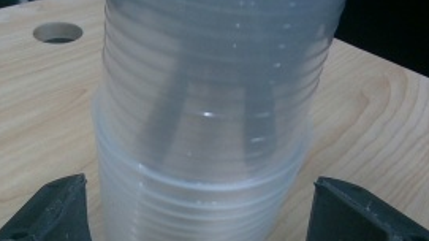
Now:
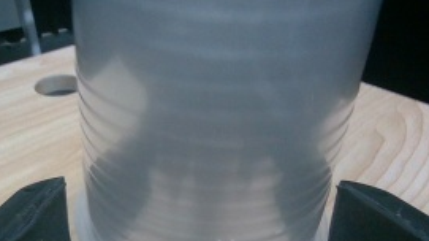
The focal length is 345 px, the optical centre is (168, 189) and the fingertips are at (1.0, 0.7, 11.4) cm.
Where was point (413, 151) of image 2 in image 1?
[394, 113]
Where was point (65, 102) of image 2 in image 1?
[64, 50]
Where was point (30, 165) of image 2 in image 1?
[34, 109]
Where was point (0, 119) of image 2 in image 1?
[1, 63]
